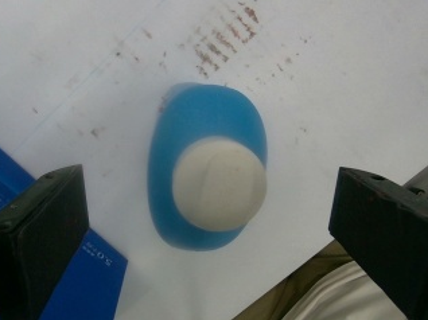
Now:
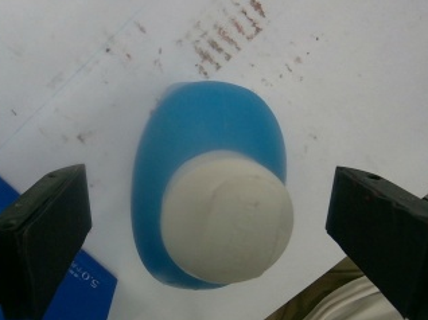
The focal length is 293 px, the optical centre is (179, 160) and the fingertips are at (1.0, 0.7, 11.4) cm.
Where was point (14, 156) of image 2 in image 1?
[35, 150]
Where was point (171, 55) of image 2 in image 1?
[174, 58]
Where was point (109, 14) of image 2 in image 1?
[119, 22]
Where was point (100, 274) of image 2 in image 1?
[113, 255]
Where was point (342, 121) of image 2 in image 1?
[329, 115]
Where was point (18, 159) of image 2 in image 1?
[39, 152]
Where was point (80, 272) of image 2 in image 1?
[95, 251]
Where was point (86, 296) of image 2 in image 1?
[102, 272]
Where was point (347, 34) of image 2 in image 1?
[333, 36]
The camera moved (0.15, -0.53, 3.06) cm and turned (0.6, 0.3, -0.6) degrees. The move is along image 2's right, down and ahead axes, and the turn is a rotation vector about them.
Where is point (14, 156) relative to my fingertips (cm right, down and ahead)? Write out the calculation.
In image 1: (35, 150)
Lens distortion: small
With the camera's turn undone = (35, 150) rotated by (-0.6, -0.3, 0.6) degrees = (33, 152)
Parallax in x = 33 − 14 = 19 px
Pixels from centre = 33 − 179 = -146 px
Depth = (focal length × move right − pixels from centre × move ahead) / parallax = (293 × 0.15 − (-146) × 3.06) / 19 = (43.95 − (-446.76)) / 19 = 490.71 / 19 = 25.8 cm
Right of the camera = (x − centre x) × depth / focal length = (14 − 179) × 25.8 / 293 = -14.5 cm
Down from the camera = (y − centre y) × depth / focal length = (156 − 160) × 25.8 / 293 = -0.4 cm
Offset = (right, down, depth) − fingertips = (-14.5, -0.4, 25.8) − (1.0, 0.7, 11.4) = (-15.5, -1.1, 14.4) cm
Would the fingertips close on that exact spot? no
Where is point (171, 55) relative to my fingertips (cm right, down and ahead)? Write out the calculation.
In image 1: (174, 58)
Lens distortion: small
With the camera's turn undone = (174, 58) rotated by (-0.6, -0.3, 0.6) degrees = (174, 61)
Parallax in y = 61 − 55 = 6 px, too small to triangulate
Estimated depth ≈ 24.6 cm
Right of the camera = (x − centre x) × depth / focal length = (171 − 179) × 24.6 / 293 = -0.7 cm
Down from the camera = (y − centre y) × depth / focal length = (55 − 160) × 24.6 / 293 = -8.8 cm
Offset = (right, down, depth) − fingertips = (-0.7, -8.8, 24.6) − (1.0, 0.7, 11.4) = (-1.7, -9.5, 13.2) cm
Would the fingertips close on that exact spot? no
